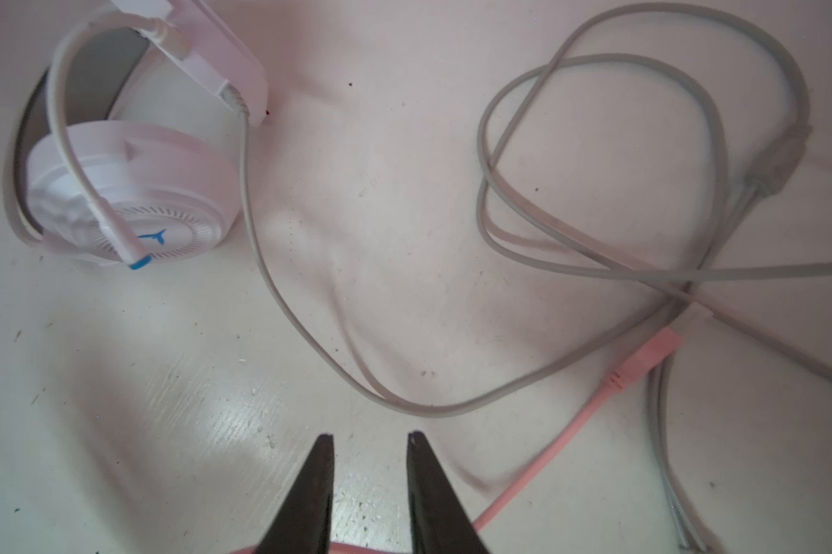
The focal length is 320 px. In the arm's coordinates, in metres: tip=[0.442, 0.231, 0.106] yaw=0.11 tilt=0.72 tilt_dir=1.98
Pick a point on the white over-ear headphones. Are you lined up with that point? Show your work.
White over-ear headphones: at (128, 192)
Where the gripper would land, going straight down: (407, 399)
Gap right in the image ≈ -0.116 m
Gap up in the image ≈ 0.093 m
Image right, in the arm's axes = (cos(yaw), sin(yaw)) = (cos(0.11), sin(0.11)) = (0.994, 0.110)
Image up, in the arm's axes = (-sin(yaw), cos(yaw)) = (-0.110, 0.994)
Move = gap right × image right + gap up × image up = -0.116 × (0.994, 0.110) + 0.093 × (-0.110, 0.994) = (-0.126, 0.080) m
Target = tip + move = (0.442, 0.231) + (-0.126, 0.080) = (0.316, 0.311) m
Length of the move = √((-0.126)² + 0.080²) = 0.149 m
Lined up (within 0.02 m)? 0.149 ≥ 0.02, so no
